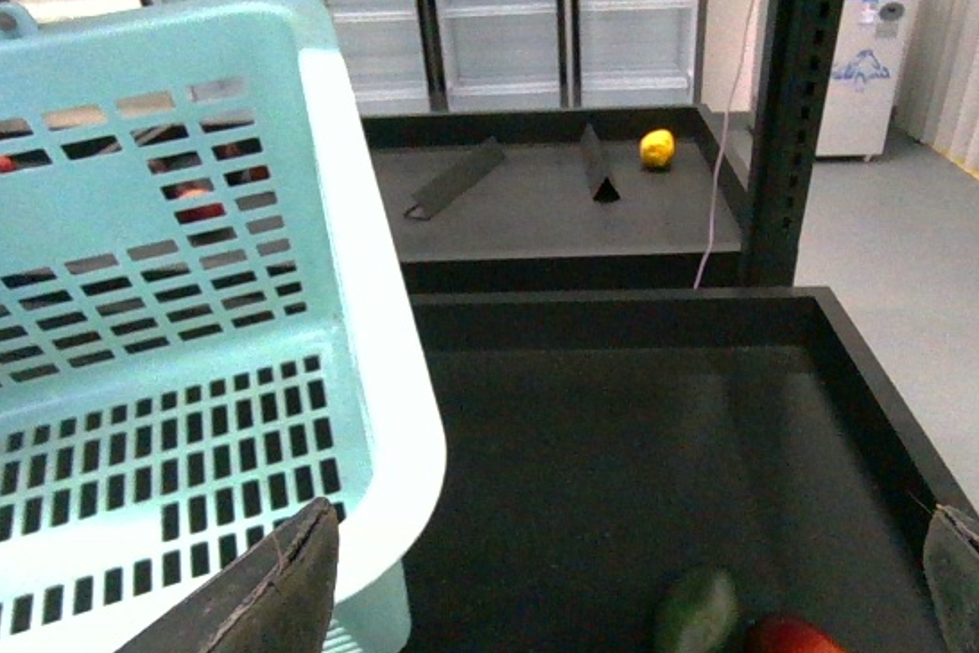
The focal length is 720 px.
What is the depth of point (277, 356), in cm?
42.0
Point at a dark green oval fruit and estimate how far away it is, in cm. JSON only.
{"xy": [698, 612], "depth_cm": 50.8}
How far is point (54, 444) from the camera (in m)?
0.39
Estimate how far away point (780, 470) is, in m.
0.70
